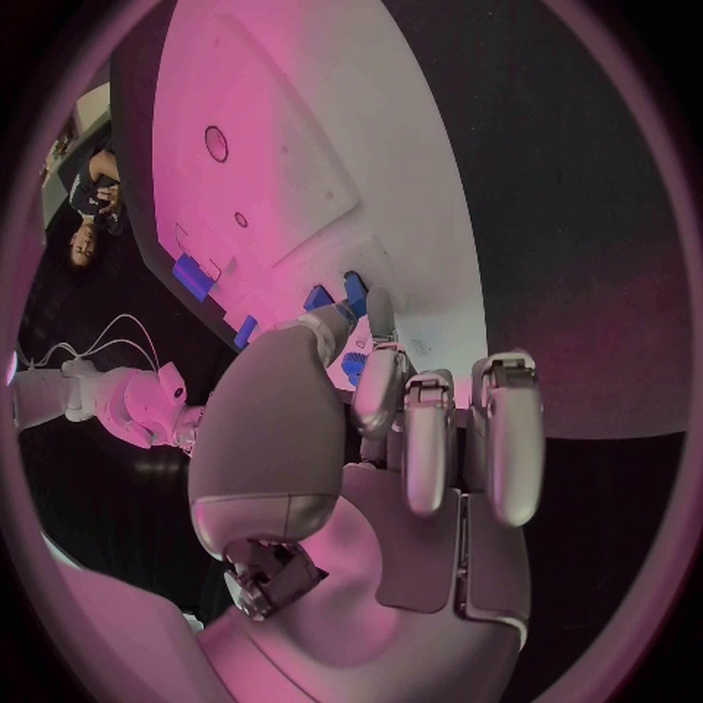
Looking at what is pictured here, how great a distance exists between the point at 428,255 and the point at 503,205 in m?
0.05

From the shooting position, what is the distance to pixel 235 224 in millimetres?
132

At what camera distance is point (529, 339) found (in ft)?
0.38

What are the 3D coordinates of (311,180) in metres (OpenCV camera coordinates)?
(-0.023, -0.072, 0.088)

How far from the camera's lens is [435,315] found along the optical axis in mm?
136

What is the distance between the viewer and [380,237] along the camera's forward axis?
108mm

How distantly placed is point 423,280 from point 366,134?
7.6 centimetres

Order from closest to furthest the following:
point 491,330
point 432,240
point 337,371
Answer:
point 432,240 < point 491,330 < point 337,371

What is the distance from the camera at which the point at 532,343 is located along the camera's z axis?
0.389 ft

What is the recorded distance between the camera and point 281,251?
136 millimetres

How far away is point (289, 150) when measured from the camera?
7.8 cm

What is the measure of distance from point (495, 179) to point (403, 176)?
0.146ft

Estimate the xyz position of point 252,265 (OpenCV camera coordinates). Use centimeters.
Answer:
(-10.2, -6.9, 17.7)

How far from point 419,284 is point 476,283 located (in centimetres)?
3.7

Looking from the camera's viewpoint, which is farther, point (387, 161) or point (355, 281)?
point (355, 281)

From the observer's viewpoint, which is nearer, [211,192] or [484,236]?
[484,236]

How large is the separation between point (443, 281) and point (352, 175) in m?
0.07

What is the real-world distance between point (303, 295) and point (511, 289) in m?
0.16

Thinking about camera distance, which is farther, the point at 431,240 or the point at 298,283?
the point at 298,283

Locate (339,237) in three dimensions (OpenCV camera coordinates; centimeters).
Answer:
(-1.0, -5.8, 11.8)

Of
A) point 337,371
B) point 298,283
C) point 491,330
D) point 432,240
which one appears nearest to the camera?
point 432,240

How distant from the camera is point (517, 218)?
0.07m

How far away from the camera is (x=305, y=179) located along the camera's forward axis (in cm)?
8.8
